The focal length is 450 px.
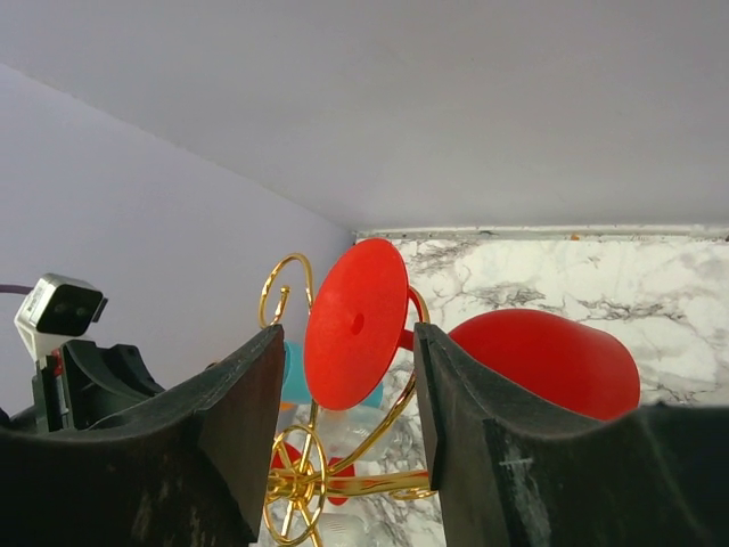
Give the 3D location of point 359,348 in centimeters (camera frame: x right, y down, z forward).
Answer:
(-0.4, 2.9, 18.3)

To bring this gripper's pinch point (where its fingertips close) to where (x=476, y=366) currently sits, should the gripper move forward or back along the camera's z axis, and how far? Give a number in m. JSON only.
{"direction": "back", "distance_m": 0.046}

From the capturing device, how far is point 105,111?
2.237ft

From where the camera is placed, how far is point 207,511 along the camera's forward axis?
0.255ft

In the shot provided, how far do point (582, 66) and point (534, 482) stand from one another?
1.047 feet

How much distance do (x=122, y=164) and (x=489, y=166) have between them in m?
0.56

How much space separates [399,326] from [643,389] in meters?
0.35

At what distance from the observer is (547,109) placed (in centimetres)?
35.1

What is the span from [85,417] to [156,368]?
0.47 meters

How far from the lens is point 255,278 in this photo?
0.83 m

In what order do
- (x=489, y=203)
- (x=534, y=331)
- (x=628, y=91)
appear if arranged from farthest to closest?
1. (x=489, y=203)
2. (x=628, y=91)
3. (x=534, y=331)

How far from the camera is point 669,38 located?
9.92 inches

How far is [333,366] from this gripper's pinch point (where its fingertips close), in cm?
5.0

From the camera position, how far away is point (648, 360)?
412mm

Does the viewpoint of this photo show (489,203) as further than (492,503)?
Yes

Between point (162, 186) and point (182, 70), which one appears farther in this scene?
point (162, 186)

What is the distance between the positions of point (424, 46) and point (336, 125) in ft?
0.62

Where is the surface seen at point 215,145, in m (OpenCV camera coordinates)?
(-0.234, -0.202, 0.684)

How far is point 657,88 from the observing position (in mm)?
291

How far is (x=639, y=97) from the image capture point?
0.998 feet

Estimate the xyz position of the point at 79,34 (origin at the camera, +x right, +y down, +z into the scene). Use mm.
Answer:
(-309, -259, 472)

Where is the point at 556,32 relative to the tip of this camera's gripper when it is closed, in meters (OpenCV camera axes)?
(0.123, -0.171, 0.125)

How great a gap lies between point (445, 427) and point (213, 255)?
0.76 metres

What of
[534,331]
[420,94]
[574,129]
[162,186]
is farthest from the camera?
[162,186]

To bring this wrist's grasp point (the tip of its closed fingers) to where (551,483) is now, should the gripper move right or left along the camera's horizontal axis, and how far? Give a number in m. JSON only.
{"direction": "right", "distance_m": 0.025}

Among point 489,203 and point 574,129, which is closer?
point 574,129

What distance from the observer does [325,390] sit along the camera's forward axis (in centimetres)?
19.1
